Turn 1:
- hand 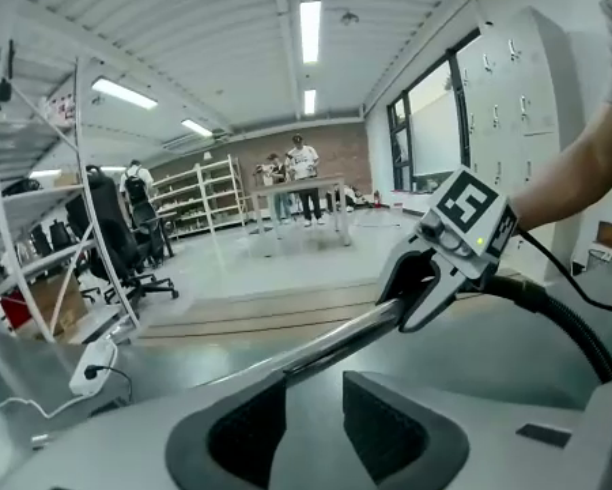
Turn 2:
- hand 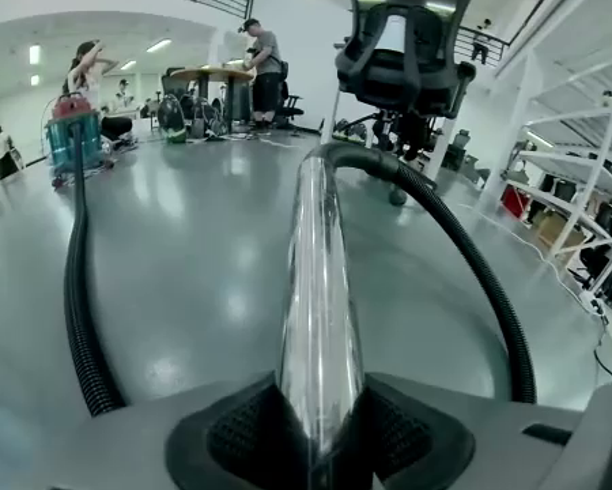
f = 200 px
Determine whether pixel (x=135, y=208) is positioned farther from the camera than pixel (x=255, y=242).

yes

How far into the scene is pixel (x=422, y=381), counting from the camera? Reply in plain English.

Measured from the camera, pixel (x=422, y=381) is 0.20 metres away.

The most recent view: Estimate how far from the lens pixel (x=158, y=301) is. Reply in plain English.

Along the camera's viewing axis, pixel (x=158, y=301) is 0.26 metres out.

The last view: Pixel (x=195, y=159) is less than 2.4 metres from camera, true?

yes

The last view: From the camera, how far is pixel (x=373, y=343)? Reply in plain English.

The camera sees pixel (x=373, y=343) at a depth of 0.25 metres.

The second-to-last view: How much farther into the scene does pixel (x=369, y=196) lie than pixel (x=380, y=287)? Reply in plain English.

Relative to the camera, pixel (x=369, y=196) is deeper than pixel (x=380, y=287) by 5.41 metres.

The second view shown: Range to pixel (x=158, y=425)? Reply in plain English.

The distance from the camera to pixel (x=158, y=425) is 0.13 metres.

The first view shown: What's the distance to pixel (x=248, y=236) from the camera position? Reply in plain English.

Along the camera's viewing axis, pixel (x=248, y=236) is 3.90 metres out.

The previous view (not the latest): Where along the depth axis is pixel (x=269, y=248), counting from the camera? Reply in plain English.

The photo places pixel (x=269, y=248) at a depth of 2.72 metres.

